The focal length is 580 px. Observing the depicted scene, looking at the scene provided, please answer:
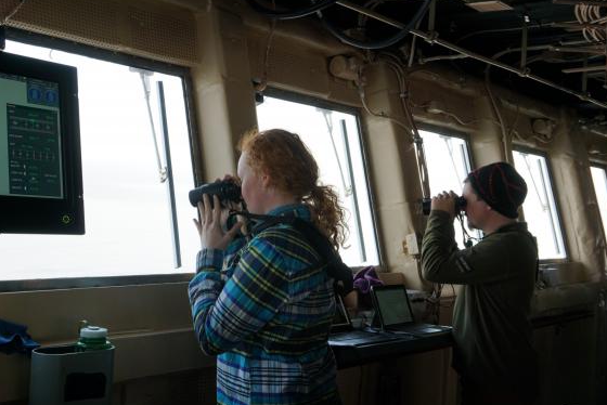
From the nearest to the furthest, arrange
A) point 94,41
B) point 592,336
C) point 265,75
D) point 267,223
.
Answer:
point 267,223, point 94,41, point 265,75, point 592,336

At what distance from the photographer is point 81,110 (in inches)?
83.8

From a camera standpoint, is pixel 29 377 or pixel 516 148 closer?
pixel 29 377

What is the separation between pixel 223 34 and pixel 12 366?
1518 mm

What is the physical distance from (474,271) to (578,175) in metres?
3.14

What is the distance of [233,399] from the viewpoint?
1296 mm

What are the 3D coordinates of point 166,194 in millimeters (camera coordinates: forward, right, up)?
(2367, -564, 33)

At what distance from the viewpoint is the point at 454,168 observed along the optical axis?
403cm

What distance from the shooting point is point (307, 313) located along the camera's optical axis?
4.29 feet

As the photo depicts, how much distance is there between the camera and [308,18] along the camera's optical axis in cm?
287

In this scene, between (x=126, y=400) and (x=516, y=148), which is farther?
(x=516, y=148)

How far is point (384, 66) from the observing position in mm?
3246

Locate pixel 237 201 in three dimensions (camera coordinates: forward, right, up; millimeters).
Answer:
(1552, -177, 1)

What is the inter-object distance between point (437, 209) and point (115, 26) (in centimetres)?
144

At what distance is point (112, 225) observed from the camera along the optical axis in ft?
7.05

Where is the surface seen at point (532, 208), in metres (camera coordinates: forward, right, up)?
(4.67, 1.83, -0.05)

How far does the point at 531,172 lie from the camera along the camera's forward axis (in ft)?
15.7

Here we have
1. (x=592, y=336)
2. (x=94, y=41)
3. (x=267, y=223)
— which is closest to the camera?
(x=267, y=223)

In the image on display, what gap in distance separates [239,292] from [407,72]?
2.39 meters

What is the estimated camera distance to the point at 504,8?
283 cm

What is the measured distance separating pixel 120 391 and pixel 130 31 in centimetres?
133

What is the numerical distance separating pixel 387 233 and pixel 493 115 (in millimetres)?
1418

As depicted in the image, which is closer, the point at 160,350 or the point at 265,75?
the point at 160,350
